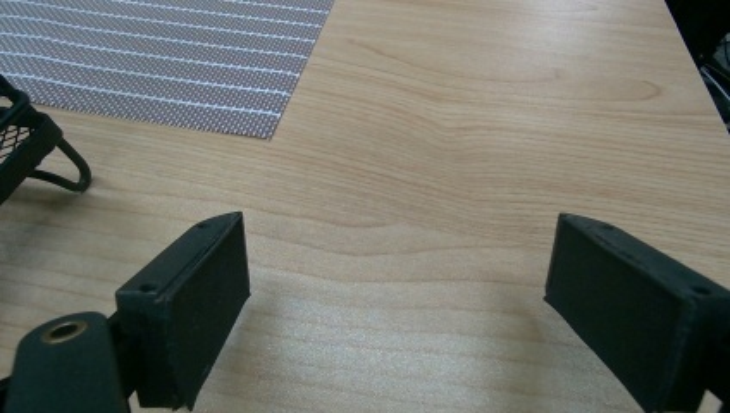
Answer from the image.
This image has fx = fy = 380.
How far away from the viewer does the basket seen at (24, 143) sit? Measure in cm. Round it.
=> 10 centimetres
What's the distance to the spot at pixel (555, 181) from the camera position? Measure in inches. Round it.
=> 5 inches
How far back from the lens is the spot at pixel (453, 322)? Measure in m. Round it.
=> 0.11 metres
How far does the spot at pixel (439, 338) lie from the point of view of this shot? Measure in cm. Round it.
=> 11 centimetres
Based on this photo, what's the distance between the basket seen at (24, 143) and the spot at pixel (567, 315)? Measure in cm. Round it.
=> 15 centimetres
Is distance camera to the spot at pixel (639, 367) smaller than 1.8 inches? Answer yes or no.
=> no
